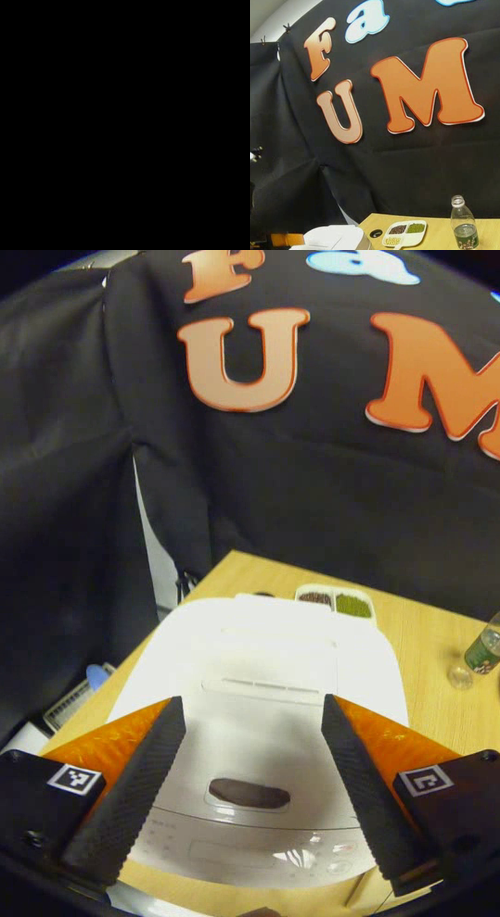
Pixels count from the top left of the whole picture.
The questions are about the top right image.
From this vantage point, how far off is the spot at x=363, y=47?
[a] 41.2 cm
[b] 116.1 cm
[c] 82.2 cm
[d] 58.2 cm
c
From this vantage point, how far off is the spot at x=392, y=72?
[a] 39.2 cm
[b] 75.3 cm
b
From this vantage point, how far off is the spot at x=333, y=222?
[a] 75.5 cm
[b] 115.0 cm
b
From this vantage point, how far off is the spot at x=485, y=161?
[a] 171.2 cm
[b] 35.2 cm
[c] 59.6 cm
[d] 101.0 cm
c
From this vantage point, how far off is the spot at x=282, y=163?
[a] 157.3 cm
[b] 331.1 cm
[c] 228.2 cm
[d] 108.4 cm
d
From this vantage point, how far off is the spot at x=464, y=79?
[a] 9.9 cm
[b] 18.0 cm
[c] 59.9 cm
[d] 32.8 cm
c
